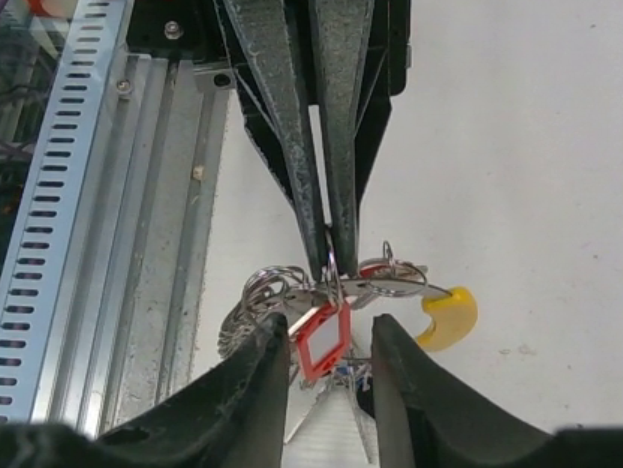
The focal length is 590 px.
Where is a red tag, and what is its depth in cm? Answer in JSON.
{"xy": [322, 339], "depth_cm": 18.5}
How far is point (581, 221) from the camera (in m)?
0.390
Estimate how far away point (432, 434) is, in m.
0.076
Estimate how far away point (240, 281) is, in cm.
36.8
